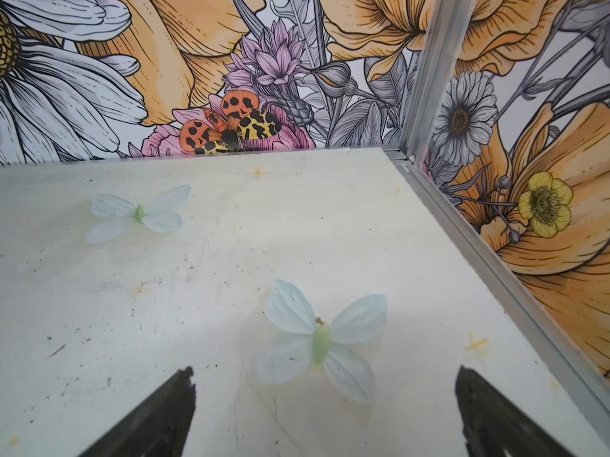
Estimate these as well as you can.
[request] Estimate how much forward motion is left before the fingertips draw level with the pale butterfly at pixel (322,339). No need to be exact. Spell it out.
[reply] Four inches.
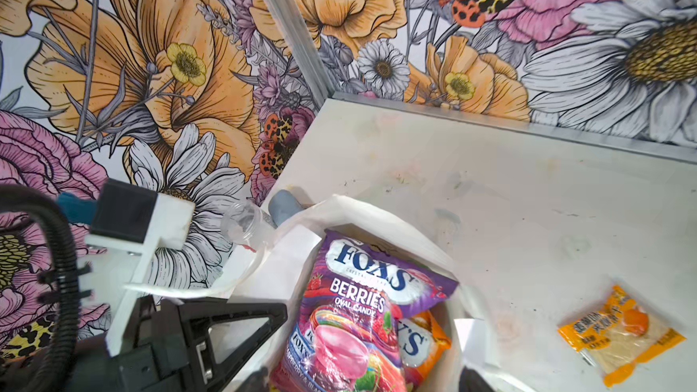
[request] Estimate how much forward motion is left before the fingertips draw level with the small orange packet at pixel (620,335). No need to be exact. Spell it out.
[reply] Seven inches.
